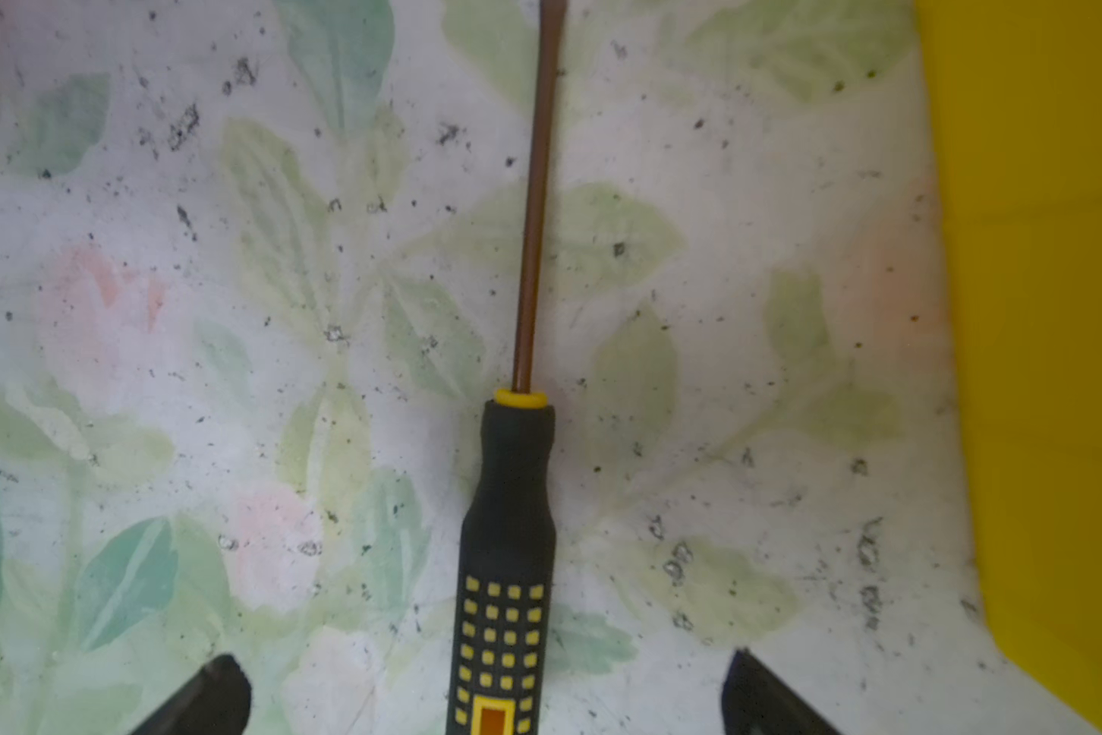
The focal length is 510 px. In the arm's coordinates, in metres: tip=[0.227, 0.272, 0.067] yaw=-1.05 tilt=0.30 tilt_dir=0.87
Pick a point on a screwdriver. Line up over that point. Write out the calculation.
Screwdriver: pixel (508, 533)
Going straight down, the gripper lands at: (493, 560)
Offset right in the picture ≈ 0.004 m
Offset up in the picture ≈ 0.007 m
Picture right, in the arm's axes = (cos(yaw), sin(yaw)) = (cos(-1.05), sin(-1.05)) = (0.498, -0.867)
Picture up, in the arm's axes = (-sin(yaw), cos(yaw)) = (0.867, 0.498)
Move = offset right * picture right + offset up * picture up = 0.004 * (0.498, -0.867) + 0.007 * (0.867, 0.498) = (0.008, 0.000) m
Target = tip + move = (0.227, 0.272) + (0.008, 0.000) = (0.235, 0.272) m
Distance to move = sqrt(0.008^2 + 0.000^2) = 0.008 m
Lined up before the move (within 0.02 m)? 0.008 < 0.02, so yes
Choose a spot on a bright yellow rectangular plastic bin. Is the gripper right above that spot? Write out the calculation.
Bright yellow rectangular plastic bin: pixel (1069, 8)
Going straight down, the gripper lands at: (493, 560)
Offset right in the picture ≈ 0.092 m
Offset up in the picture ≈ 0.106 m
Picture right, in the arm's axes = (cos(yaw), sin(yaw)) = (cos(-1.05), sin(-1.05)) = (0.498, -0.867)
Picture up, in the arm's axes = (-sin(yaw), cos(yaw)) = (0.867, 0.498)
Move = offset right * picture right + offset up * picture up = 0.092 * (0.498, -0.867) + 0.106 * (0.867, 0.498) = (0.138, -0.027) m
Target = tip + move = (0.227, 0.272) + (0.138, -0.027) = (0.365, 0.245) m
Distance to move = sqrt(0.138^2 + (-0.027)^2) = 0.141 m
Lined up (within 0.02 m)? 0.141 >= 0.02, so no
